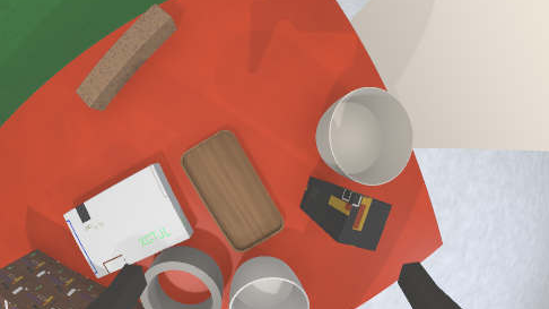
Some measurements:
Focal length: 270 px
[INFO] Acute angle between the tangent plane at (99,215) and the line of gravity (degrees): 90°
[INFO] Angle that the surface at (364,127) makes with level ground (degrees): 0°
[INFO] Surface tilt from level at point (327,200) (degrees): 90°
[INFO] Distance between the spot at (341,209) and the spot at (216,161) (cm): 16 cm
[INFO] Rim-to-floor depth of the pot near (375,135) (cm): 6 cm
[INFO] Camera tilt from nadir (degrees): 8°
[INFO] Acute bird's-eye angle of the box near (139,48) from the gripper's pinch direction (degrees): 47°
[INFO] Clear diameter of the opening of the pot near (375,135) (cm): 10 cm
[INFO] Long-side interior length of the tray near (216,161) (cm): 13 cm
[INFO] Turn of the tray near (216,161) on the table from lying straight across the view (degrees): 60°
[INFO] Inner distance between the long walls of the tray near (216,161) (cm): 6 cm
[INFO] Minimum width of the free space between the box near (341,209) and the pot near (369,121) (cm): 1 cm
